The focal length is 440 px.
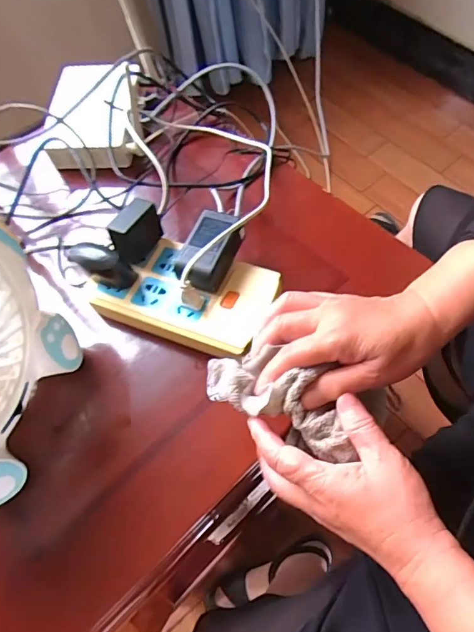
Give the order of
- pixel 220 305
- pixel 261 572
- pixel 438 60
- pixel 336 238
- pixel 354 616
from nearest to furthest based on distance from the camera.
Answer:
pixel 354 616
pixel 220 305
pixel 336 238
pixel 261 572
pixel 438 60

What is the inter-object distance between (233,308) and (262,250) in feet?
0.406

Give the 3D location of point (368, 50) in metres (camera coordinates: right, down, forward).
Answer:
(0.426, -0.844, 1.438)

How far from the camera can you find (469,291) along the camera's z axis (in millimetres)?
295

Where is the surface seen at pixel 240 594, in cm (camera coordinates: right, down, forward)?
(0.6, 46.4, 70.0)

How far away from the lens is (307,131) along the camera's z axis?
132.0cm

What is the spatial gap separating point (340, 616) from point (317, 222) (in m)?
0.423

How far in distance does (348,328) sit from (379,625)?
0.806 ft

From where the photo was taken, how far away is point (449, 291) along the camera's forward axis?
30.0cm

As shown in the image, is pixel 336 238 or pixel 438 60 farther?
pixel 438 60

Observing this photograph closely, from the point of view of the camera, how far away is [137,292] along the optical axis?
1.594 feet

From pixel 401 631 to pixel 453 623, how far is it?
5.09 inches

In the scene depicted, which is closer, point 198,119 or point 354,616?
point 354,616

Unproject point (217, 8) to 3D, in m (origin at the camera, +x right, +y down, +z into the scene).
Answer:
(-0.039, -0.752, 1.164)

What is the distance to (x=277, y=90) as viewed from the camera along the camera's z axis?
135.3 cm

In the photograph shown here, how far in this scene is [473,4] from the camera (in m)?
1.139

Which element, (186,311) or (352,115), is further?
(352,115)

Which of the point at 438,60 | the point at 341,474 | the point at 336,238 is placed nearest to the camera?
the point at 341,474

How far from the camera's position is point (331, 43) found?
1447mm

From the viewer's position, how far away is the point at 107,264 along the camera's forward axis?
18.07 inches

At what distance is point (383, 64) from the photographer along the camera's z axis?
4.682ft

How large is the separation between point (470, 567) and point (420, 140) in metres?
1.304

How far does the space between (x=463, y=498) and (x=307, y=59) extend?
4.724 feet
